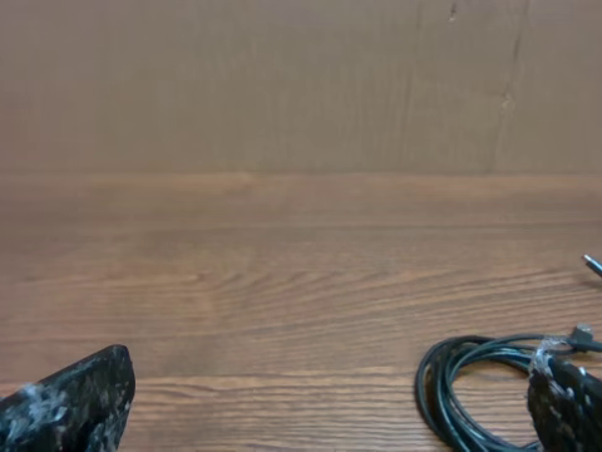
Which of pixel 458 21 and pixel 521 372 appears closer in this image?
pixel 521 372

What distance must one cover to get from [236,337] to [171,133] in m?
0.372

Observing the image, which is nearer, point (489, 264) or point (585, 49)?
point (489, 264)

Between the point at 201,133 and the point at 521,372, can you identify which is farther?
the point at 201,133

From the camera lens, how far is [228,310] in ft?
1.179

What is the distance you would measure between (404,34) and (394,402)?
46.2 cm

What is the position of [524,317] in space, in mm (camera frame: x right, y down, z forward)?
(197, 80, 341)

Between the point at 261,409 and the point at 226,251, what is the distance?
0.645 ft

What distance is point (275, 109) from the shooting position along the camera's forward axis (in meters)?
0.582

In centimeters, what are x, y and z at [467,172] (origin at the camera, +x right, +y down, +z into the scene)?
(26.3, -8.4, 62.1)

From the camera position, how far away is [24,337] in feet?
1.110

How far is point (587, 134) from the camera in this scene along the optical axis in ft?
1.940

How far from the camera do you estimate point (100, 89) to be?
0.572 meters

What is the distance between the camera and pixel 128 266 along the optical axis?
41.8 centimetres

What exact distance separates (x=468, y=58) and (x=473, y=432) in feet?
1.602

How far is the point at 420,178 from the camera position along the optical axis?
0.599 m

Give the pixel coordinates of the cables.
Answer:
(462, 376)

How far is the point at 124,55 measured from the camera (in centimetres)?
55.2
